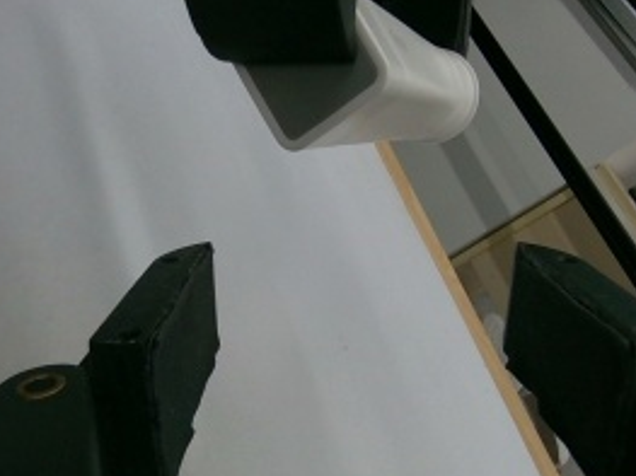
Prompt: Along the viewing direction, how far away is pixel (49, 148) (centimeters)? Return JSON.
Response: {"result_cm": 20.6}

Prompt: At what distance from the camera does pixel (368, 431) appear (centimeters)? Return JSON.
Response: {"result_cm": 25.7}

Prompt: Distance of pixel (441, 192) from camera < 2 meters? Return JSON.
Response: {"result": true}

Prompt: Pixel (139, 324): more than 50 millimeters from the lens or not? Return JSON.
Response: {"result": true}

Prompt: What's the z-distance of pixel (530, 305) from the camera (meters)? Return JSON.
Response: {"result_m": 0.081}

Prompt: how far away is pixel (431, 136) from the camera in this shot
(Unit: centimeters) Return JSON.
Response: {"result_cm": 13.1}

